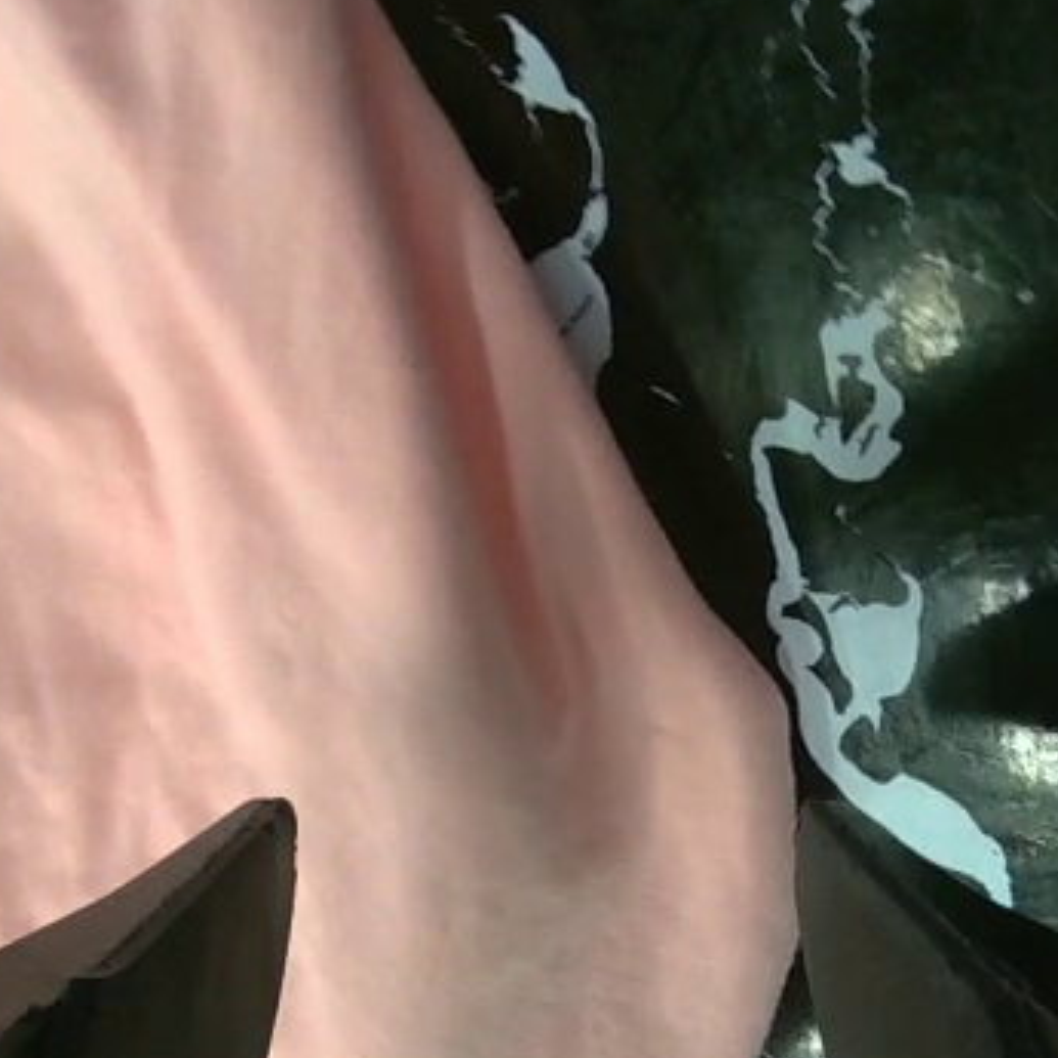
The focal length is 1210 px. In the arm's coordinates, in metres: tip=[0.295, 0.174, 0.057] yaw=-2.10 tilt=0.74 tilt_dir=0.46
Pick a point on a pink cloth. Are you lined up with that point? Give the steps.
Pink cloth: at (108, 424)
Spot straight below the gripper: (669, 735)
Offset right in the picture ≈ -0.105 m
Offset up in the picture ≈ 0.030 m
Picture right, in the arm's axes = (cos(yaw), sin(yaw)) = (cos(-2.10), sin(-2.10)) = (-0.505, -0.863)
Picture up, in the arm's axes = (-sin(yaw), cos(yaw)) = (0.863, -0.505)
Move = offset right × picture right + offset up × picture up = -0.105 × (-0.505, -0.863) + 0.030 × (0.863, -0.505) = (0.079, 0.075) m
Target = tip + move = (0.295, 0.174) + (0.079, 0.075) = (0.374, 0.249) m
Length of the move = √(0.079² + 0.075²) = 0.109 m
Lined up (within 0.02 m)? 0.109 ≥ 0.02, so no
